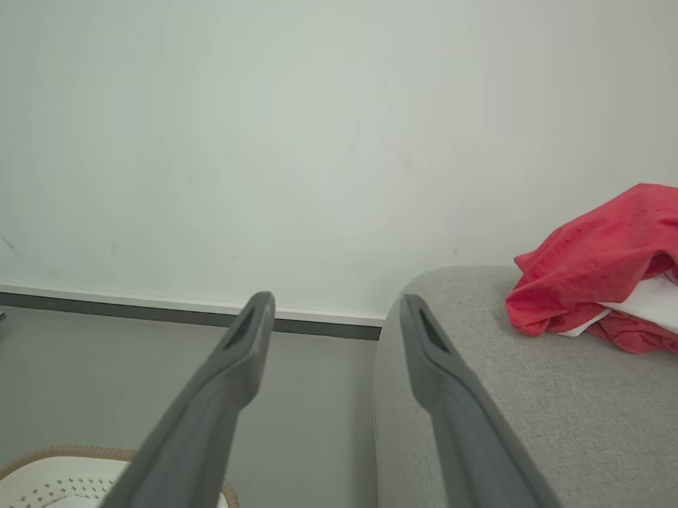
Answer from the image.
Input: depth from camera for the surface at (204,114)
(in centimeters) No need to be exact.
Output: About 66 cm
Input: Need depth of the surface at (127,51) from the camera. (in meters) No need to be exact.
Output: About 0.62 m
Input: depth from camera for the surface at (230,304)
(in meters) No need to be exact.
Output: About 0.83 m
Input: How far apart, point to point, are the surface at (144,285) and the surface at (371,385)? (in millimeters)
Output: About 586 mm
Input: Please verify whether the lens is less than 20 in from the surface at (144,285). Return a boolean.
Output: False
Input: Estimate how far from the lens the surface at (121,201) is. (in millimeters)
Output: About 737 mm
